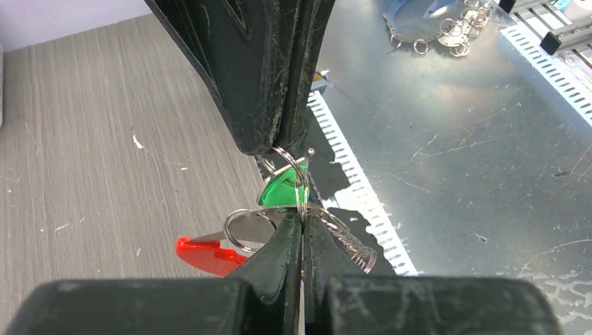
distance from camera to the surface at column 92, row 221 (m)?
The camera is 0.477 m from the surface at column 92, row 221.

The surface at column 576, row 204 vs the surface at column 430, row 35: is the first one nearer the camera? Write 1 for yes and 0 for no.
1

Tell me the distance between the camera and the surface at column 518, row 89. I need it in m.
Maybe 0.547 m.

Distance from camera: which is greater, the surface at column 420, row 182 or the surface at column 362, row 18?
The surface at column 362, row 18 is deeper.

